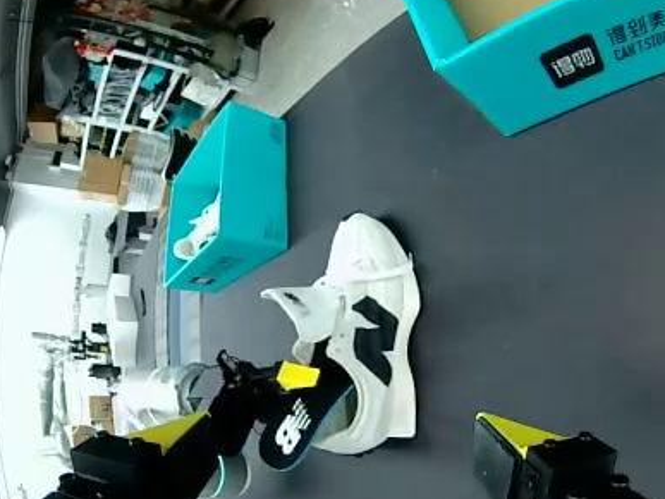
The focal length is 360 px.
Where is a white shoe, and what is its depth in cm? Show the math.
Location: (358, 315)
Edges: (330, 259), (391, 437)
Size in the image = √((391 − 330)² + (437 − 259)²) = 188 px
Actual size ≈ 22.4 cm
Depth = focal length × actual size / size in the image = 360 × 22.4 / 188 = 42.9 cm
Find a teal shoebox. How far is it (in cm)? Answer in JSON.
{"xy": [236, 166], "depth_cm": 60.3}
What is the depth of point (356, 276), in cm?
40.2
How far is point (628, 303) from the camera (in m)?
0.244
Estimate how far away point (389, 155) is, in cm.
47.8
